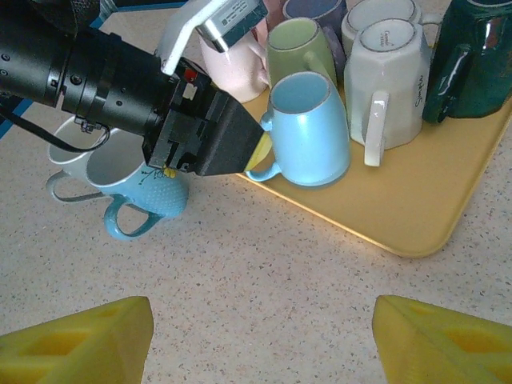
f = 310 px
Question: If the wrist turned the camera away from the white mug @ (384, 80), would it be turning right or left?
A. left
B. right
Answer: A

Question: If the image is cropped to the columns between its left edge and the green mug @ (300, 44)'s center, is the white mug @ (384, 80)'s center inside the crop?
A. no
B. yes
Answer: A

